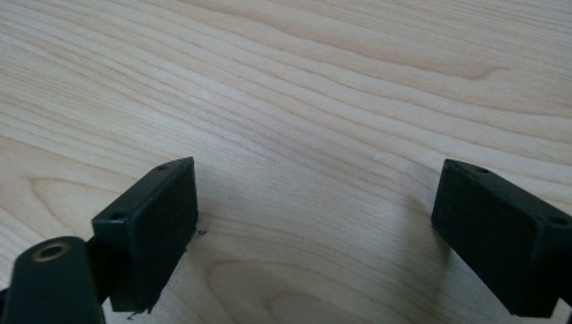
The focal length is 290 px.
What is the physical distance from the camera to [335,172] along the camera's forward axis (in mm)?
110

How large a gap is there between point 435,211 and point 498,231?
0.114 ft

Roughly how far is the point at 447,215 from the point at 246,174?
0.067 meters

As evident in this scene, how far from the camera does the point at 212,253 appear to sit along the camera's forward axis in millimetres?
97

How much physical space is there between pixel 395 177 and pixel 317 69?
0.060m

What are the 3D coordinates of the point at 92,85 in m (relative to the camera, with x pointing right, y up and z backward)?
(-0.087, 0.034, -0.131)

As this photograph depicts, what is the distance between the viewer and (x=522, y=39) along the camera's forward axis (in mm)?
140

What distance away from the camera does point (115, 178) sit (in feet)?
0.361

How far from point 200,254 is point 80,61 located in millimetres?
112

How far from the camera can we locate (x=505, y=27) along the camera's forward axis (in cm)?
14.5

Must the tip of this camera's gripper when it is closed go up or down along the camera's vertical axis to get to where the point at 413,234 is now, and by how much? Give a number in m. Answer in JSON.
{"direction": "down", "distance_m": 0.018}

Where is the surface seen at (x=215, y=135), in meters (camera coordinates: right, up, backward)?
(-0.028, 0.010, -0.118)

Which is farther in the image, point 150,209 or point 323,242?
point 323,242

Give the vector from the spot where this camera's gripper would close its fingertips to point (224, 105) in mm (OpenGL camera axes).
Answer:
(-35, 30, -12)

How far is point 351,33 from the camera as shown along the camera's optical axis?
144mm

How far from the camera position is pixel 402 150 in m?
0.114

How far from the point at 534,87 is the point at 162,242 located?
159 mm

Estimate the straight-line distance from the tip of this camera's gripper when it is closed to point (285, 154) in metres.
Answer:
0.013

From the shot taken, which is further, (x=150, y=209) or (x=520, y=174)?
(x=520, y=174)

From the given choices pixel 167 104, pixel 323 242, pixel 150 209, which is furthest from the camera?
pixel 167 104

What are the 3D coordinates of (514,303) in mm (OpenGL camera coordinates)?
(49, -30, -62)

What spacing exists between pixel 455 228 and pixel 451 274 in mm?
23

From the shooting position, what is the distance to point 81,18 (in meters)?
0.152

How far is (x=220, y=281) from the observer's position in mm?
94

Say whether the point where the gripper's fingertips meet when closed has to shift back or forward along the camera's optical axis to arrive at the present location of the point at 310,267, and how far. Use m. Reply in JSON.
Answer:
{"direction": "back", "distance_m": 0.018}

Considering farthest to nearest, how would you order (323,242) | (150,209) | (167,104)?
(167,104) → (323,242) → (150,209)

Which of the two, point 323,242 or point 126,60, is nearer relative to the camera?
point 323,242
